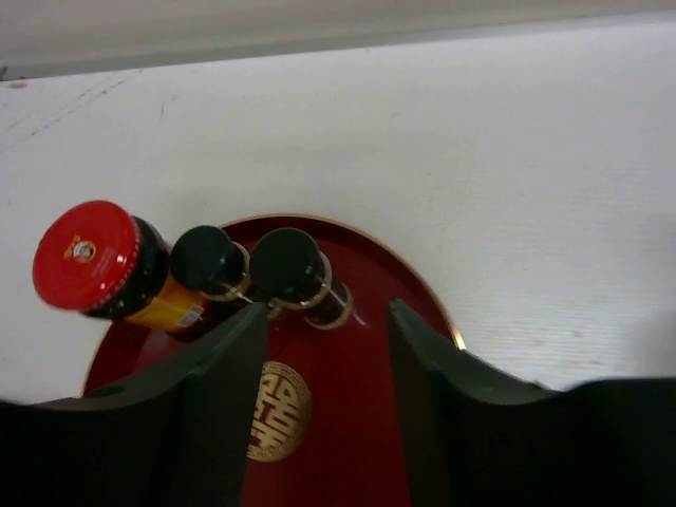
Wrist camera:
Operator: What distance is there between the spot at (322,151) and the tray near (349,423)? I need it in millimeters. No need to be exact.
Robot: 234
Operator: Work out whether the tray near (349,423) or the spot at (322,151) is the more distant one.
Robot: spot at (322,151)
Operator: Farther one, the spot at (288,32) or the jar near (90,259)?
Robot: spot at (288,32)
